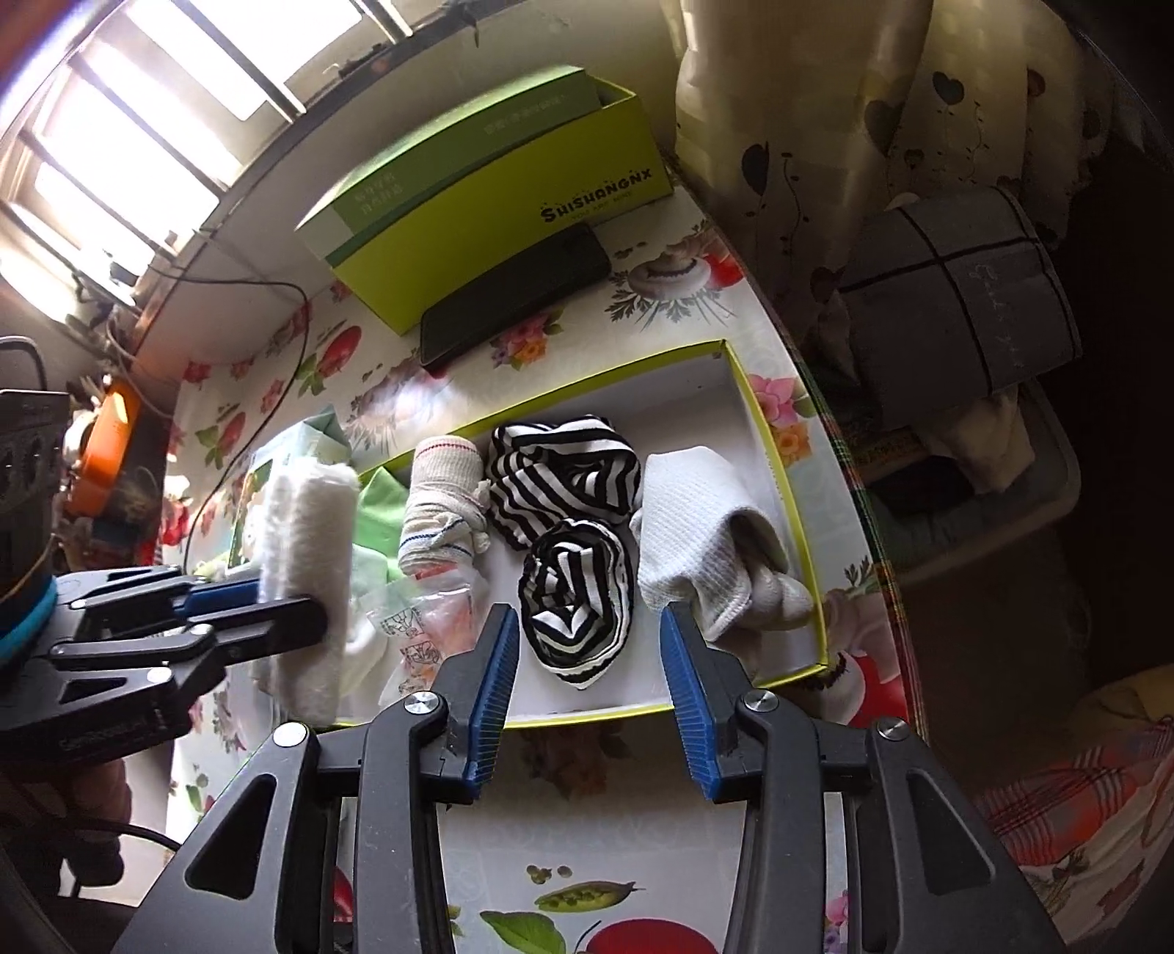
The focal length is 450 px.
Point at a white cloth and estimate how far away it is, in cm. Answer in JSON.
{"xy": [711, 551], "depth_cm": 14.0}
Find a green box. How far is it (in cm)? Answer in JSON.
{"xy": [596, 166], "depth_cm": 27.5}
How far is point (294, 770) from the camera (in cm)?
5.5
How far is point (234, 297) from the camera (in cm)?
43.6
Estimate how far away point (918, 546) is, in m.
0.416
